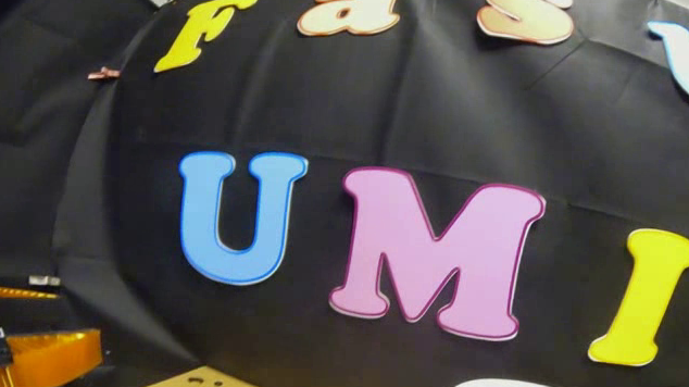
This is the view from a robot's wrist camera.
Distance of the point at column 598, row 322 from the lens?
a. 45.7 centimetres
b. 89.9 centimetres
a
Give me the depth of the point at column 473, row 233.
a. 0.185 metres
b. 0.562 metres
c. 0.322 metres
b
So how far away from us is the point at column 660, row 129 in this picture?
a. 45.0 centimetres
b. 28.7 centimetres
a
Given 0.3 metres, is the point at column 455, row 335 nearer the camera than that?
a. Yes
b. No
b
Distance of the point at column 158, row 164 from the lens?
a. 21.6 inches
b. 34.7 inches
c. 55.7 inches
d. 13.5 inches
b
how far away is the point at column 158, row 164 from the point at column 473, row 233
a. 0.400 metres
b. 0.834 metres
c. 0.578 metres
b
